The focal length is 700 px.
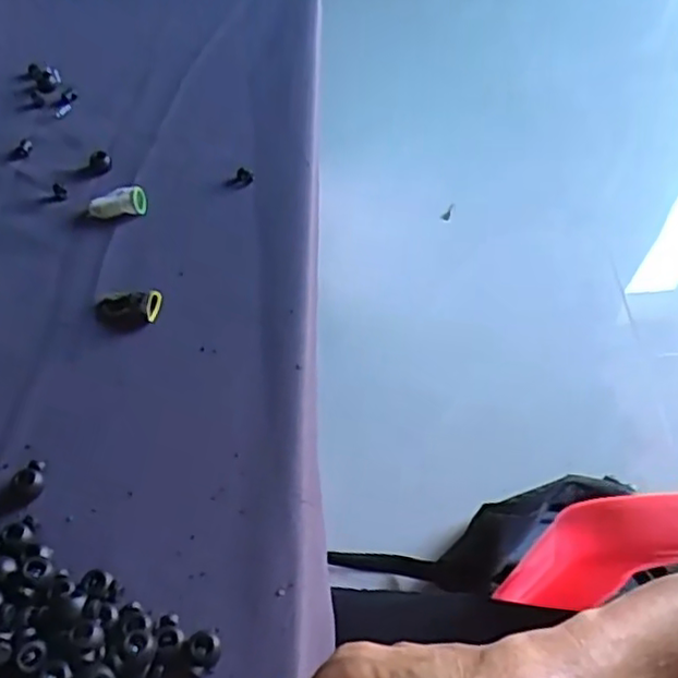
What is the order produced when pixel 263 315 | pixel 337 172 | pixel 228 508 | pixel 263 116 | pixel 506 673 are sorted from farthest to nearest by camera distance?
1. pixel 337 172
2. pixel 263 116
3. pixel 263 315
4. pixel 228 508
5. pixel 506 673

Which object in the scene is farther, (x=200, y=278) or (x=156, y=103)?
(x=156, y=103)

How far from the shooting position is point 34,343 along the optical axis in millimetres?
412

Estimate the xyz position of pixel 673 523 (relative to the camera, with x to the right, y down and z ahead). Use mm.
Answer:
(180, 100, 376)

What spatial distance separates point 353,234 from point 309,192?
1.306m

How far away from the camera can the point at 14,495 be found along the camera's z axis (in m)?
0.350

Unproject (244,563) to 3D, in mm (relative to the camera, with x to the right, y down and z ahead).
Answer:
(-46, 109, 339)

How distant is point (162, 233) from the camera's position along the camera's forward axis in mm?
465

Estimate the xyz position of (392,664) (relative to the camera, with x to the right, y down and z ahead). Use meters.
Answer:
(0.018, 0.109, 0.234)

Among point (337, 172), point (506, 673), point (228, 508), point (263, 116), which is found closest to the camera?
point (506, 673)

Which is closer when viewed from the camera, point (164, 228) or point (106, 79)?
point (164, 228)

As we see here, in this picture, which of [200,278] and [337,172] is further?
[337,172]

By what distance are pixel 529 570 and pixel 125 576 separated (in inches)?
10.42

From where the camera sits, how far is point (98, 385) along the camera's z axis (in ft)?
1.305

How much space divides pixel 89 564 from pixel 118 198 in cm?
24.1

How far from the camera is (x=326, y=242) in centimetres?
175.4

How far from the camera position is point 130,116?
52.7cm

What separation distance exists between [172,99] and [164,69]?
0.037 metres

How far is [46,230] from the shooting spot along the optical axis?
0.462 metres

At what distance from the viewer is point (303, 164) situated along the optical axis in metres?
0.502

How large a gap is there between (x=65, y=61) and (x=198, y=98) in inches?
4.58

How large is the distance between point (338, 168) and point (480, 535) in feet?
3.514

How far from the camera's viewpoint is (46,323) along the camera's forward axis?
41.9 cm
